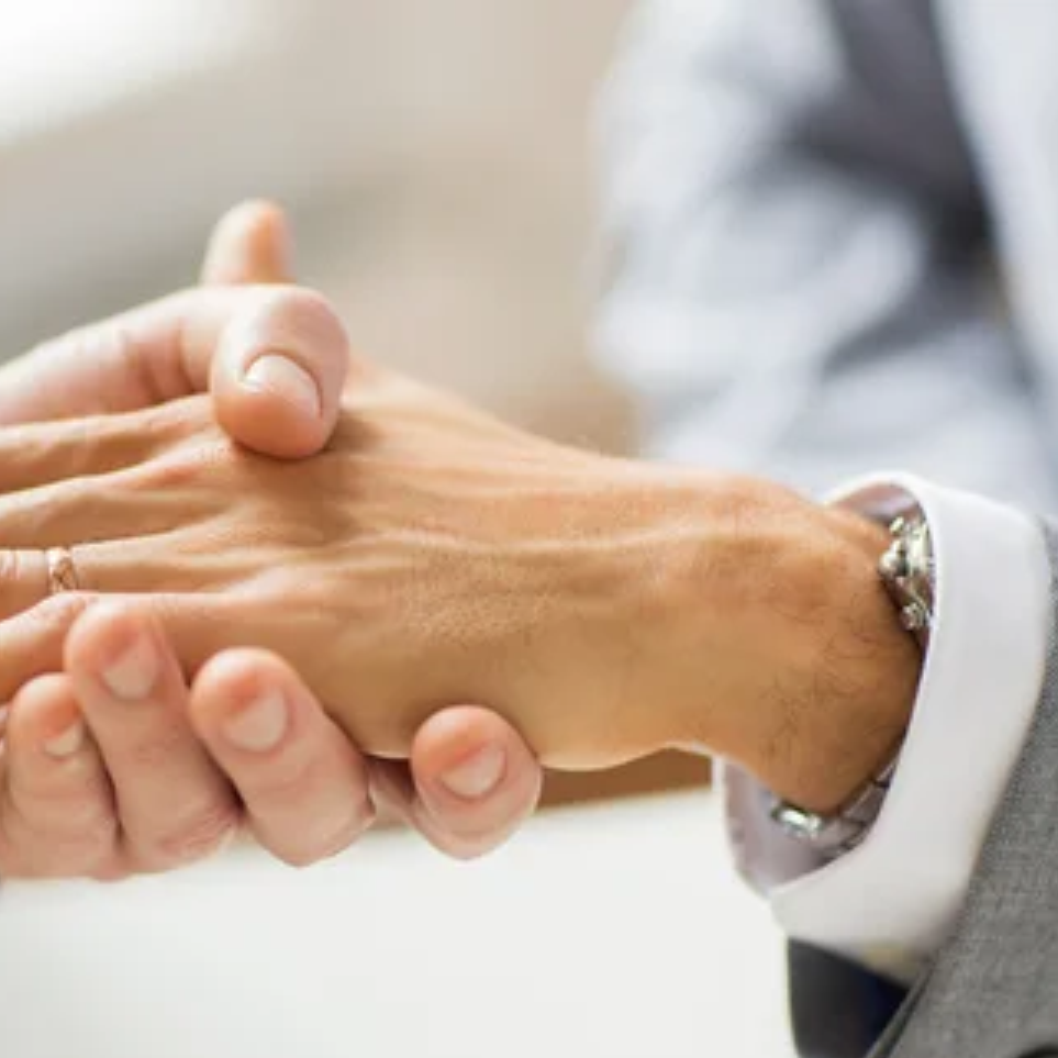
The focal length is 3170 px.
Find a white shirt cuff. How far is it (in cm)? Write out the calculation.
Position in the image: (937, 746)
Opposite edges: (845, 950), (1010, 509)
Apparent size = √((1010 - 845)² + (950 - 509)²) = 471 px
Real size ≈ 8.0 cm
Distance = focal length · real size / apparent size = 3170 · 8.0 / 471 = 53.8 cm
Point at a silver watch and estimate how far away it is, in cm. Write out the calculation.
Position in the image: (914, 617)
Opposite edges: (825, 852), (927, 522)
Apparent size = √((927 - 825)² + (852 - 522)²) = 345 px
Real size ≈ 6.0 cm
Distance = focal length · real size / apparent size = 3170 · 6.0 / 345 = 55.1 cm
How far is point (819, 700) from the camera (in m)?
0.546
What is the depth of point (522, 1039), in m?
0.608
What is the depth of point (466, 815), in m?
0.525
